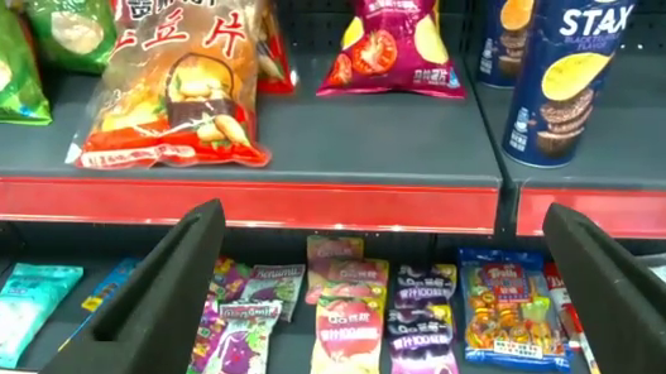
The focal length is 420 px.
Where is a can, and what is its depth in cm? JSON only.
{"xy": [579, 25], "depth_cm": 28.6}
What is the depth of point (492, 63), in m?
0.469
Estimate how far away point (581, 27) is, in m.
0.286
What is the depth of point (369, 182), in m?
0.355
